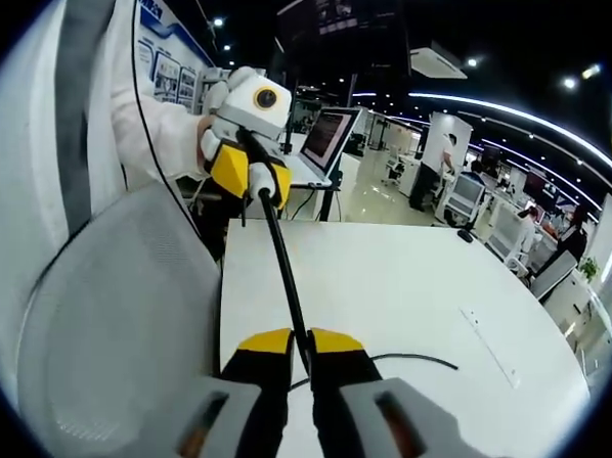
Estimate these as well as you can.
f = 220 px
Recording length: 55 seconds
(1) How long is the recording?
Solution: 55 seconds
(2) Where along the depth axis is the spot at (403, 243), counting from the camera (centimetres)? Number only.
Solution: 70.6
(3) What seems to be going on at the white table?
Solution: Handling a black cable with grippers
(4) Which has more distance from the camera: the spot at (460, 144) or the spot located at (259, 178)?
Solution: spot at (460, 144)
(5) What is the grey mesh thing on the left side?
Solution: A chair
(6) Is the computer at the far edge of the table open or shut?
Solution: Open
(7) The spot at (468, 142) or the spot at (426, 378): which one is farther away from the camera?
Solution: spot at (468, 142)
